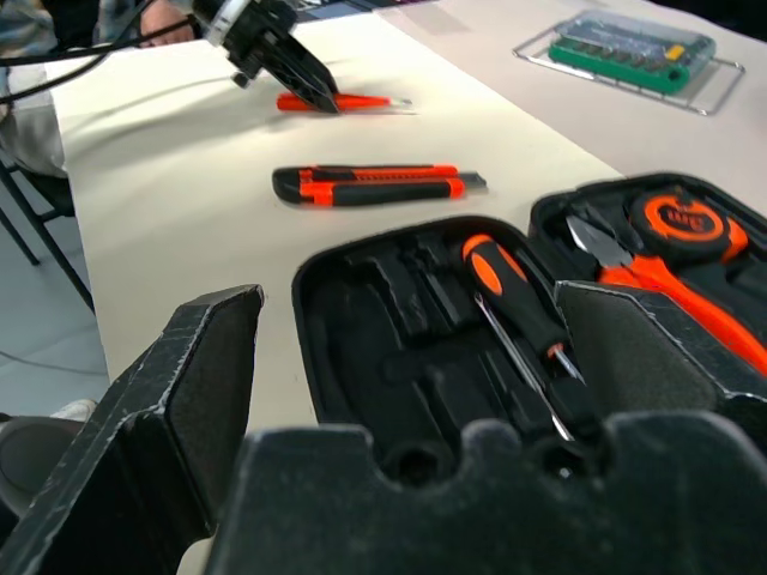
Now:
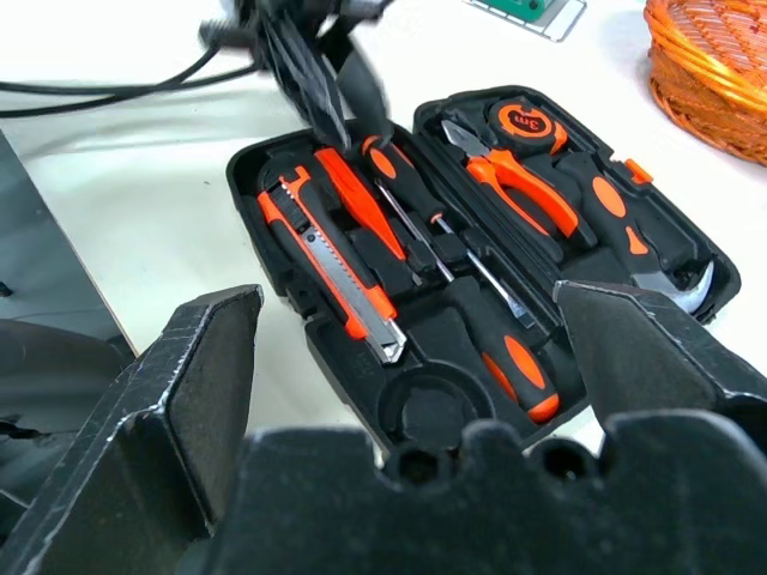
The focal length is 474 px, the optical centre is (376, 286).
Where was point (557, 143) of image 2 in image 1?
[734, 248]
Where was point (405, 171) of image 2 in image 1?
[514, 285]
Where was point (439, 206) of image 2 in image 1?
[559, 334]
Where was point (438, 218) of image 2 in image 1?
[557, 351]
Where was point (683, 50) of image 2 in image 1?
out of view
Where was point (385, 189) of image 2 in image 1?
[487, 309]
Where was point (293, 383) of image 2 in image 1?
out of view
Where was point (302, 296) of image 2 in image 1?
hidden
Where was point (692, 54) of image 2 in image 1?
out of view
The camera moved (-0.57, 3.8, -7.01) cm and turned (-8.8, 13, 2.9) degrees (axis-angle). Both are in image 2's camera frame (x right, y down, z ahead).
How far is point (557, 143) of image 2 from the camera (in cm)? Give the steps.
Same point in image 1: (734, 248)
Lens distortion: small
With the camera's turn undone = (734, 248) rotated by (8.8, -13, -2.9) degrees = (590, 169)
Disparity in x = 590 - 557 = 33 px
Pixels from centre = 590 - 376 = 214 px
Depth = (focal length × move right - pixels from centre × move ahead) / disparity = (474 × (-0.57) - 214 × (-7.01)) / 33 = (-270.18 - (-1500.14)) / 33 = 1229.96 / 33 = 37.3 cm
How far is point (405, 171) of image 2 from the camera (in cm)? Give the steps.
Same point in image 1: (514, 285)
Lens distortion: small
With the camera's turn undone = (514, 285) rotated by (8.8, -13, -2.9) degrees = (402, 209)
Disparity in y = 209 - 171 = 38 px
Pixels from centre = 209 - 286 = -77 px
Depth = (focal length × move down - pixels from centre × move ahead) / disparity = (474 × 3.8 - (-77) × (-7.01)) / 38 = (1801.2 - 539.77) / 38 = 1261.43 / 38 = 33.2 cm
